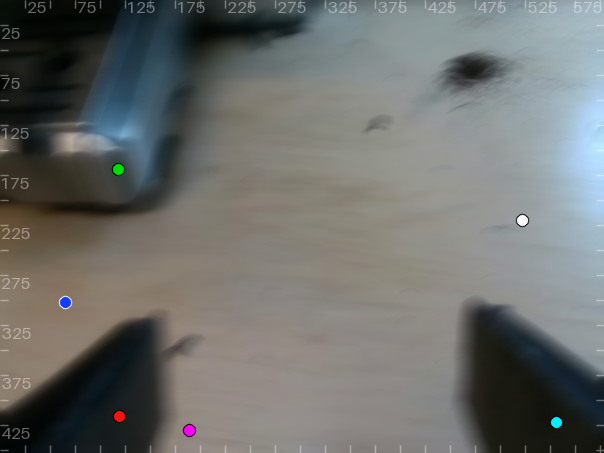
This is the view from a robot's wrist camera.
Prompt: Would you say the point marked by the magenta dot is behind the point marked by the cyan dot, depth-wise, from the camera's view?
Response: yep

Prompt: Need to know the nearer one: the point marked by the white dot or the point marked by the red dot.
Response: the point marked by the red dot

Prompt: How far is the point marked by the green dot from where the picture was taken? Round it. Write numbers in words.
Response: thirty-two centimetres

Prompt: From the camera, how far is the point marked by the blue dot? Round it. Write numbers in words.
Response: thirty-three centimetres

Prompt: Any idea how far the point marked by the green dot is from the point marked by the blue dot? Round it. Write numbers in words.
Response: eight centimetres

